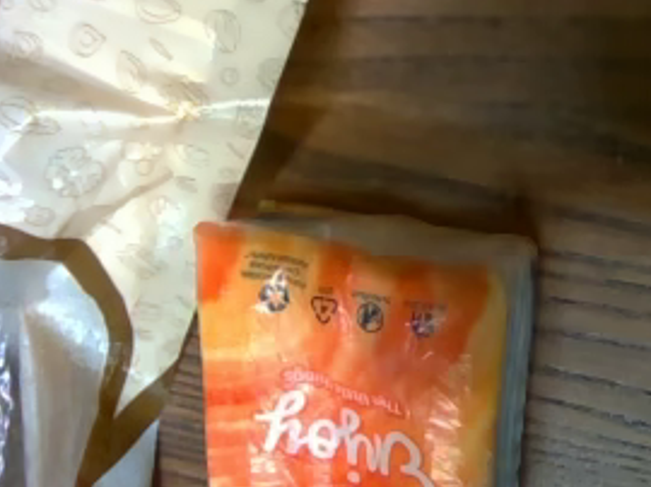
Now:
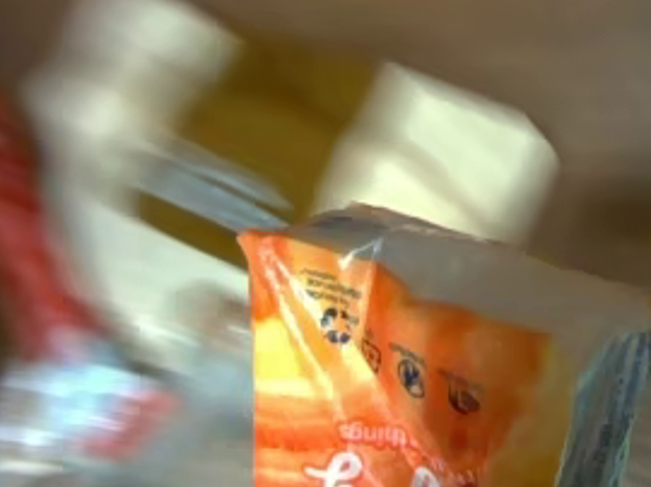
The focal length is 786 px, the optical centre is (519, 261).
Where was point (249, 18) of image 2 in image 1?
out of view
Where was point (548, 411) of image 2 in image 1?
moved
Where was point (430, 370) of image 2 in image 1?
moved
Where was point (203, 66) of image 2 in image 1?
out of view
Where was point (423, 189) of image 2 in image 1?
out of view
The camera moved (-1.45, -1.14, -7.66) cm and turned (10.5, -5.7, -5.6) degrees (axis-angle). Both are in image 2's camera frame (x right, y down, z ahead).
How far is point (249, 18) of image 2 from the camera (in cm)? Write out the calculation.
Same point in image 1: out of view, so can't triangulate
Estimated depth ≈ 24.3 cm
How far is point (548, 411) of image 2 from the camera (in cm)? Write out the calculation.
Same point in image 1: it moved, so can't triangulate
Estimated depth ≈ 8.9 cm
